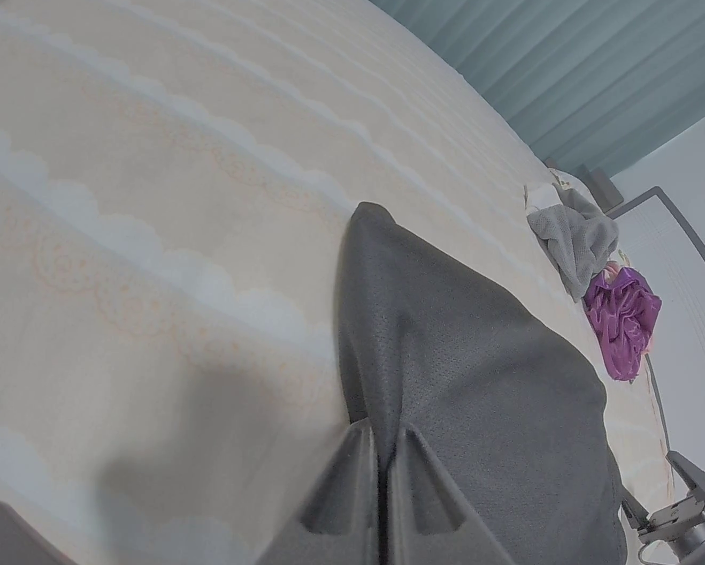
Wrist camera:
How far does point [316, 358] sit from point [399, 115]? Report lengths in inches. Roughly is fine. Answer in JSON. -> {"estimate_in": 10}
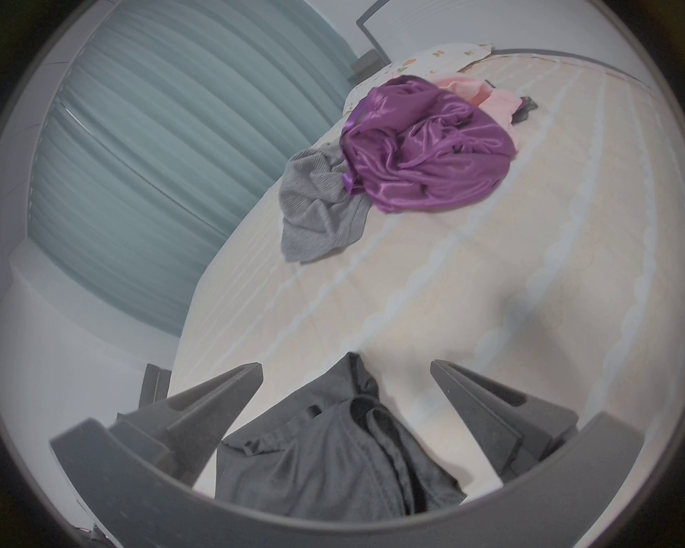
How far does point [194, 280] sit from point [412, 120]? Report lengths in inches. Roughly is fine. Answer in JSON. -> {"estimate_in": 78}
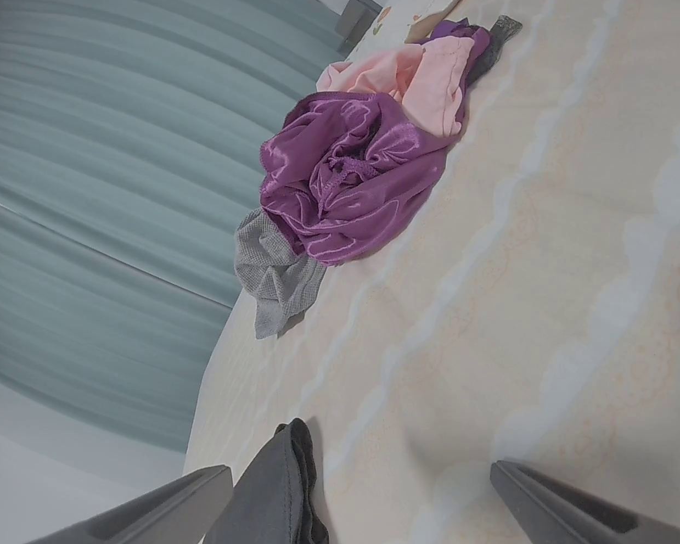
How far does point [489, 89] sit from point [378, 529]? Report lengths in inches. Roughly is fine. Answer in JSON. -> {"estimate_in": 12}
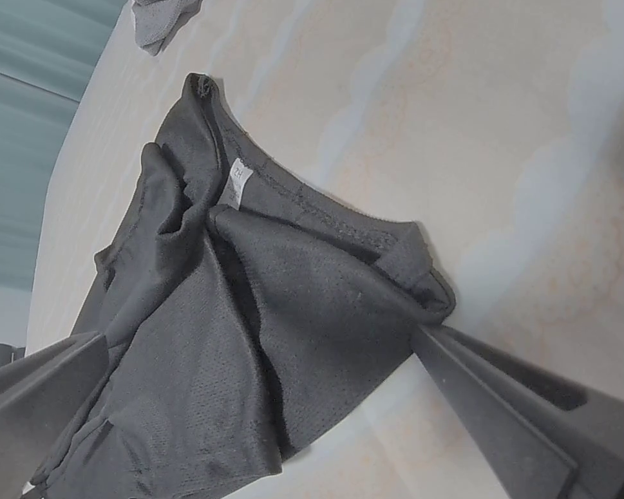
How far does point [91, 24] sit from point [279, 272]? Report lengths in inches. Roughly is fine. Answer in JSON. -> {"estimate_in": 65}
